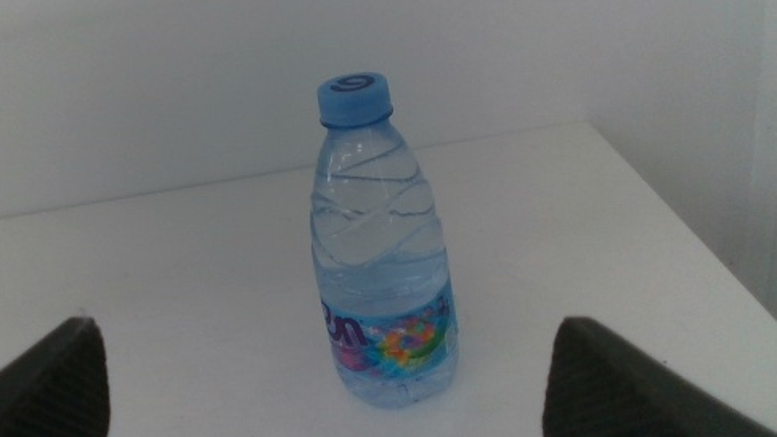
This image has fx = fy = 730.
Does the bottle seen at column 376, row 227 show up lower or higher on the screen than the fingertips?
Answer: higher
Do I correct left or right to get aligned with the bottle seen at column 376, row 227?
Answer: right
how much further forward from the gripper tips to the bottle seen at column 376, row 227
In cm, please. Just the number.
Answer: 20.0
